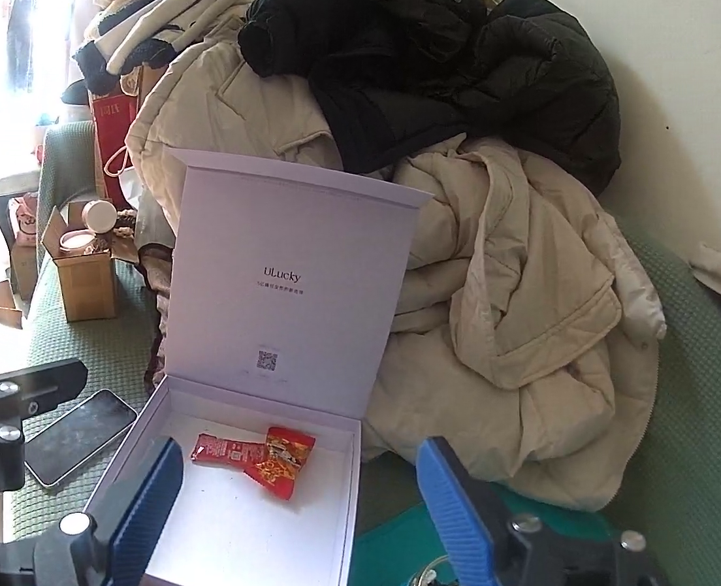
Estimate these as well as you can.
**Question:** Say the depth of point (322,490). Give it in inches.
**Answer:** 15 inches or so.

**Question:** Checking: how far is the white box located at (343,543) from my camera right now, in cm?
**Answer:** 30 centimeters or so.

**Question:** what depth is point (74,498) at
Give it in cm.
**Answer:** Approximately 28 centimeters.

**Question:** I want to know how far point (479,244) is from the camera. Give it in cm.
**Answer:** About 39 centimeters from the camera.

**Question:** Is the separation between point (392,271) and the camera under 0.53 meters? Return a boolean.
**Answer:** True

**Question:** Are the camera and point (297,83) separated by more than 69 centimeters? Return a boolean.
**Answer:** False

